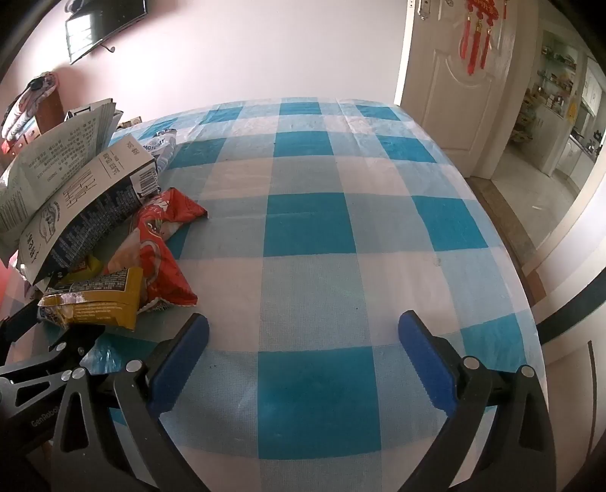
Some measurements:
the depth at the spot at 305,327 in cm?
11.3 centimeters from the camera.
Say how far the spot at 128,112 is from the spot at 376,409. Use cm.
They're about 184.9 centimeters apart.
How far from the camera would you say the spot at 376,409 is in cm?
8.7 centimeters or so.
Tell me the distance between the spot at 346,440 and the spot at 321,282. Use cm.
My estimate is 8.5 centimeters.
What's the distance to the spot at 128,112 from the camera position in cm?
Roughly 101.9 centimeters.
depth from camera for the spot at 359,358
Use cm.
About 10.3 centimeters.
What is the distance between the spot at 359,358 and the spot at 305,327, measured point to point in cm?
Somewhere around 3.1 centimeters.
